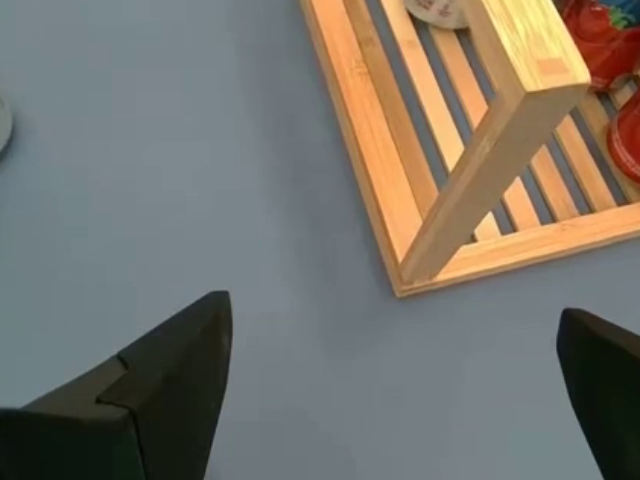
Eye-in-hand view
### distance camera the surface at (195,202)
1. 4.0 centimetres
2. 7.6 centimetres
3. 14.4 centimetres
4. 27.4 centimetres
4

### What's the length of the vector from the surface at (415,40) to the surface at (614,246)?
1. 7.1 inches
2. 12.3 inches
1

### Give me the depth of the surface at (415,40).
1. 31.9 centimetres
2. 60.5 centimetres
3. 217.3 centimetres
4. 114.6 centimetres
1

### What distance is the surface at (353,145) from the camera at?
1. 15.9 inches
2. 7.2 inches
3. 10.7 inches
3

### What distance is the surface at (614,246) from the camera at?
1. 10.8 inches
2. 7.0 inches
1

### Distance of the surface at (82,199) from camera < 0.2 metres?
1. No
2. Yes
1

